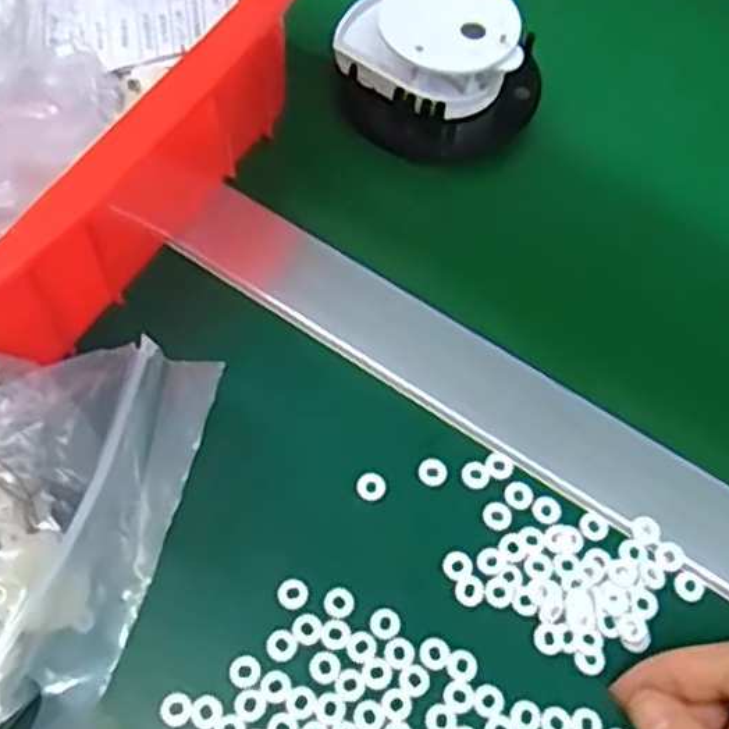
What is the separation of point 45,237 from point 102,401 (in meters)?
0.057

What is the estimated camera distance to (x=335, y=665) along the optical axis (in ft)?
0.998

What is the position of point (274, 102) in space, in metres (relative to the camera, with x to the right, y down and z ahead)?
(-0.042, -0.122, 0.404)

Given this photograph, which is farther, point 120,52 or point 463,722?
point 120,52

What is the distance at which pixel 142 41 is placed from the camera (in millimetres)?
366

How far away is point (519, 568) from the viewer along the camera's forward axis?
32.1cm

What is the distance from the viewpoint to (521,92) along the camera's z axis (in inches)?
16.51

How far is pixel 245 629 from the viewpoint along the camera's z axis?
1.011 ft

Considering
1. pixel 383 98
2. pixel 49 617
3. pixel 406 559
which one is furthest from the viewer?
pixel 383 98

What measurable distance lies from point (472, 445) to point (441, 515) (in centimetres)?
3.1

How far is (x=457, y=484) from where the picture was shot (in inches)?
13.26

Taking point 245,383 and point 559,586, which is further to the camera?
point 245,383

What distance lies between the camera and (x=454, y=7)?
391mm

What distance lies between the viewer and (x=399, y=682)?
303 millimetres

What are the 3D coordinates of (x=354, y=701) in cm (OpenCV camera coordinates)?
(-0.4, 11.5, 29.9)

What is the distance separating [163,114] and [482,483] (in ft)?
0.592

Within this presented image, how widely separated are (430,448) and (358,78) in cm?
18.0

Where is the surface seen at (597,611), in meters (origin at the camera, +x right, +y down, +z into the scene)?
(0.084, 0.089, 0.314)

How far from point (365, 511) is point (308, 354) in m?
0.070

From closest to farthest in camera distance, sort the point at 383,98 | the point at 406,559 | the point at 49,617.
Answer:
the point at 49,617 < the point at 406,559 < the point at 383,98

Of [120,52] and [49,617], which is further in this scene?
[120,52]

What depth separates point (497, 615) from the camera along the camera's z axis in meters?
0.314

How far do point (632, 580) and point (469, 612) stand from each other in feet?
0.204
